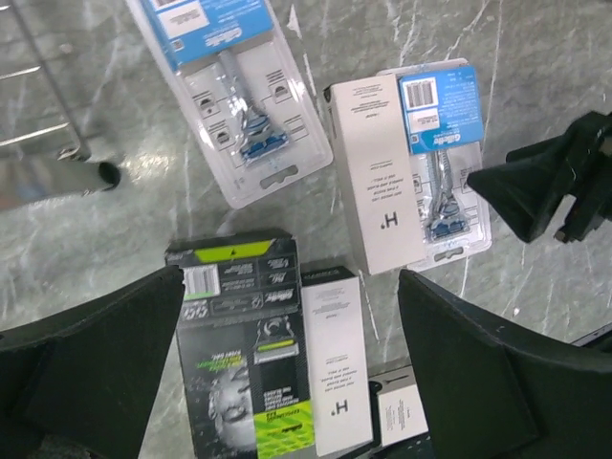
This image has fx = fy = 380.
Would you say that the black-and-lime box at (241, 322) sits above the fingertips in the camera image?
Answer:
no
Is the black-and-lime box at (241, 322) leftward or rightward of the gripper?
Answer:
left
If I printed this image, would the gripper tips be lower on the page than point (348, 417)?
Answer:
no
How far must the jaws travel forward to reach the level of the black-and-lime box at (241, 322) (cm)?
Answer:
4.4 centimetres
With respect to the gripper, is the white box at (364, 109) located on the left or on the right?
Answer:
right
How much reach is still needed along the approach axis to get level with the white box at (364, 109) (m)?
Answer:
0.194 metres
